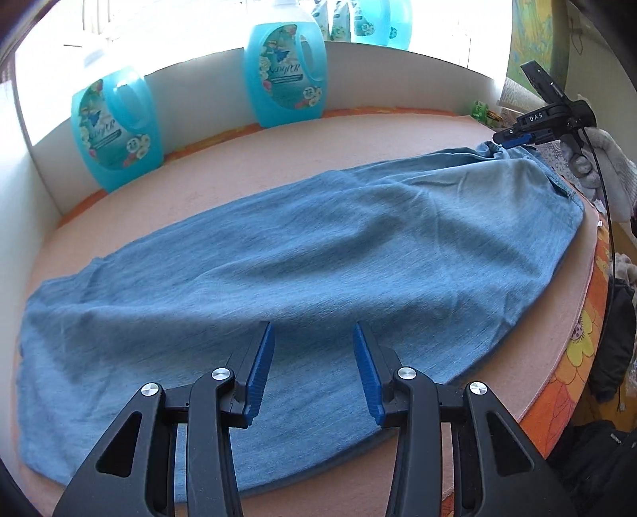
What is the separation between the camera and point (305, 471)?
83 millimetres

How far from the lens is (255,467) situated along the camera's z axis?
0.270 ft

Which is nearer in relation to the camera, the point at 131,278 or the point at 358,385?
the point at 358,385

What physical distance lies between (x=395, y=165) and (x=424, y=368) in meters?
0.216

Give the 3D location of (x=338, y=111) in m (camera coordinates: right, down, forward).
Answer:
(0.056, -0.333, 0.458)

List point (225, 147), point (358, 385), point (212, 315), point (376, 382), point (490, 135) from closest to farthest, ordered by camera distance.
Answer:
point (376, 382) < point (358, 385) < point (212, 315) < point (225, 147) < point (490, 135)

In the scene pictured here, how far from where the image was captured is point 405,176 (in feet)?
0.746

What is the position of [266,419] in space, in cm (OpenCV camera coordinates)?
(-2.2, 7.5, 10.0)

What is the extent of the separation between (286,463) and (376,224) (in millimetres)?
168

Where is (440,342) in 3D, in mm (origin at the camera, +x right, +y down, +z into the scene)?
(73, 45, 122)

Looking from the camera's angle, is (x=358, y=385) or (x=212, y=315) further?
(x=212, y=315)

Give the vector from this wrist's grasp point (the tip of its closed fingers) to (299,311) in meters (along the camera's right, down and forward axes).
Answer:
(-0.007, -0.008, 0.004)

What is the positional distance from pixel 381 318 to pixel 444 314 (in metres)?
0.040

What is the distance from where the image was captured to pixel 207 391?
0.065 m

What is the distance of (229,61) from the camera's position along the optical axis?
30.7 cm

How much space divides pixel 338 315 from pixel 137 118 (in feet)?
1.400

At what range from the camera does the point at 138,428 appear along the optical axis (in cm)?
4.8

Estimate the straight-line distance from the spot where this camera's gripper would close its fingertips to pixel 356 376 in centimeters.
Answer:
3.5

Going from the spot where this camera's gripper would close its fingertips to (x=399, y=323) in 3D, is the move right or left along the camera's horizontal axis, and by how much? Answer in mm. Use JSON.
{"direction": "right", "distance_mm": 49}

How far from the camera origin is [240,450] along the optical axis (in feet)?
0.290

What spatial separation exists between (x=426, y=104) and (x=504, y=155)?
442 millimetres

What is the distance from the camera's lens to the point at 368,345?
0.095 m

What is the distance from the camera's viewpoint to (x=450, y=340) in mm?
122

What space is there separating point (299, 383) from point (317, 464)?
4.4cm

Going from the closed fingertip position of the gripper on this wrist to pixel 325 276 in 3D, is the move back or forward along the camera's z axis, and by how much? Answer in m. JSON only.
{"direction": "forward", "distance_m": 0.028}

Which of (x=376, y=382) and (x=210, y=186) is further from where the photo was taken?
(x=210, y=186)

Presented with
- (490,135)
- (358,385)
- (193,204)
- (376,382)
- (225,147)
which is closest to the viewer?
(376,382)
